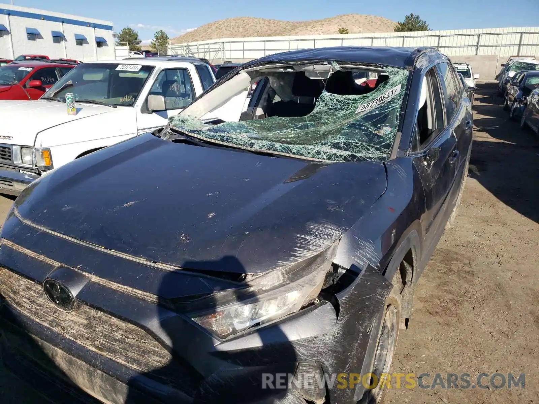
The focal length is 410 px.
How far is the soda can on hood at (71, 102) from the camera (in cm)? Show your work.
Opposite edges: (69, 92), (72, 115)
Real size ≈ 26.9 cm
Apparent size = sqrt((72 - 69)^2 + (115 - 92)^2) = 23 px
Distance from the camera = focal length * real size / apparent size = 410 * 26.9 / 23 = 479.5 cm
